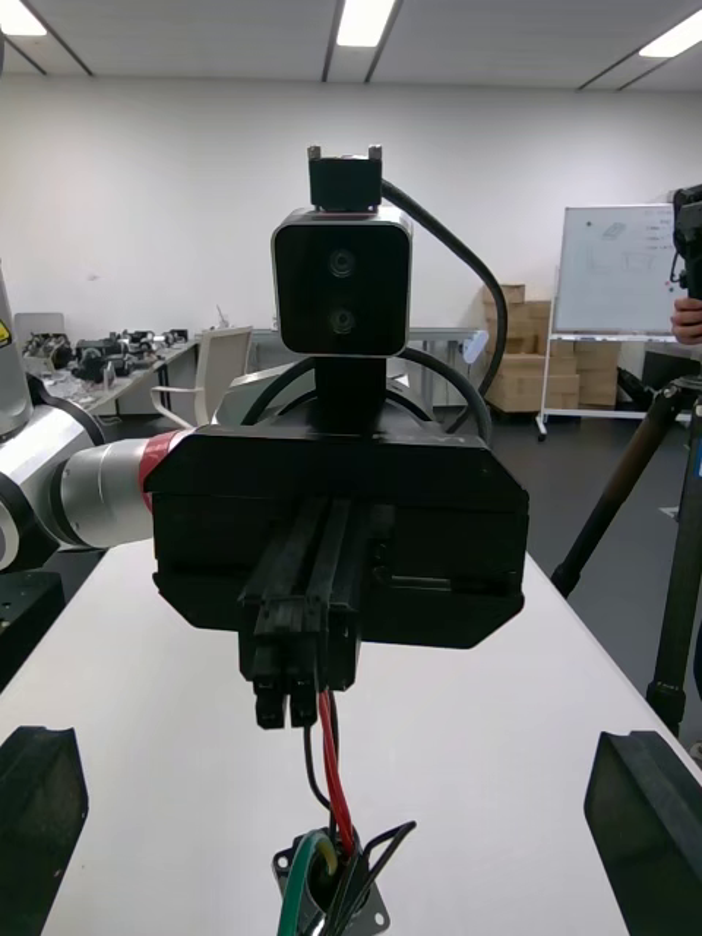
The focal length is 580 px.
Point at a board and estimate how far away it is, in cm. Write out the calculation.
Position in the image: (613, 268)
Edges: (618, 332), (620, 206)
Apparent span = sqrt((620 - 618)**2 + (332 - 206)**2) = 126 px
Actual span ~ 87.5 cm
Depth = focal length * actual span / apparent span = 580 * 87.5 / 126 = 402.8 cm
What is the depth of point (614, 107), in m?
4.67
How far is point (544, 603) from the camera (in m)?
0.83
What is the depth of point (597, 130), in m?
4.70
